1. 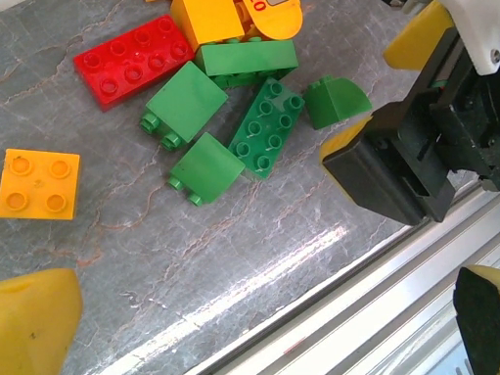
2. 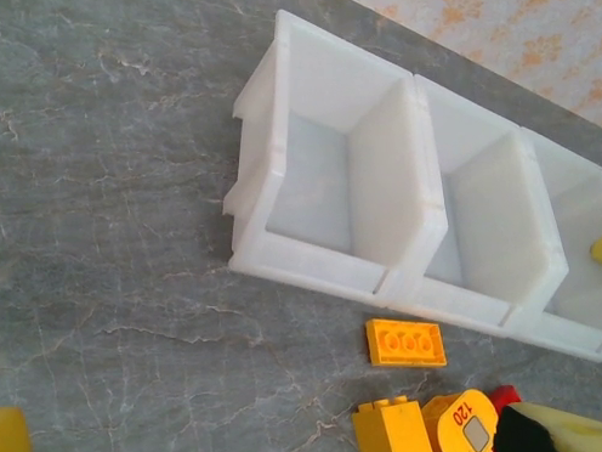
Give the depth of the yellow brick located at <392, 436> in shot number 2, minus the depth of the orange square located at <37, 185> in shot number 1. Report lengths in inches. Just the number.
4.4
